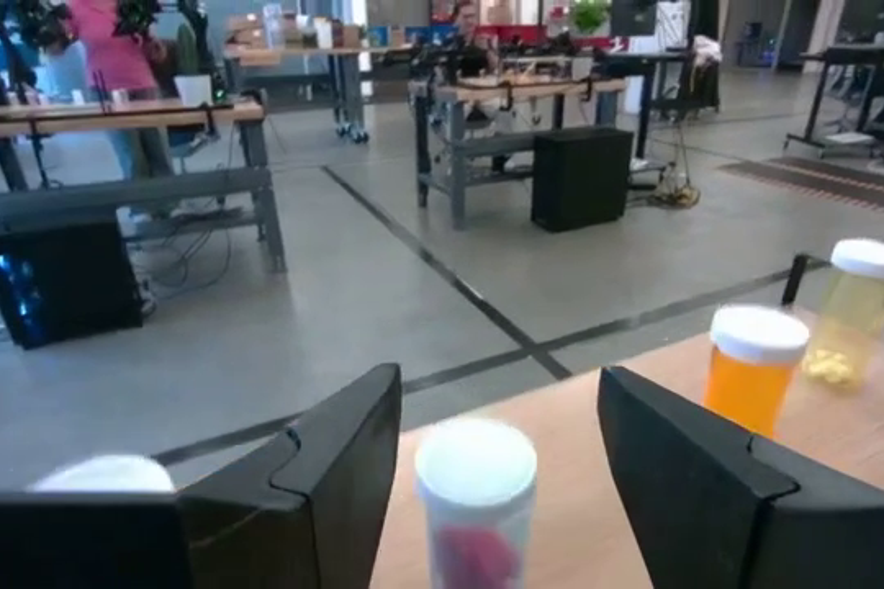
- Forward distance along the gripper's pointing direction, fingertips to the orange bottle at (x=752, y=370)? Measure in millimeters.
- Approximately 43 millimeters.
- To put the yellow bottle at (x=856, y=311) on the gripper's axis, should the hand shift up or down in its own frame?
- Down.
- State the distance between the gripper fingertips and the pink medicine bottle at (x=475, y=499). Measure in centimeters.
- Approximately 2.2 centimeters.
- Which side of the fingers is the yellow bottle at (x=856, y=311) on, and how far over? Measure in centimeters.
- Right 15.4 centimeters.
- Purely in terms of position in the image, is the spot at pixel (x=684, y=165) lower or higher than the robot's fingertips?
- Higher.
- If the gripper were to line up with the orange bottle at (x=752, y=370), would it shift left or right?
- Right.
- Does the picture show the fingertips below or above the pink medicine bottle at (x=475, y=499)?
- Above.
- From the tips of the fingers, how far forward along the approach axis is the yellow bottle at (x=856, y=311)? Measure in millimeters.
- Approximately 108 millimeters.
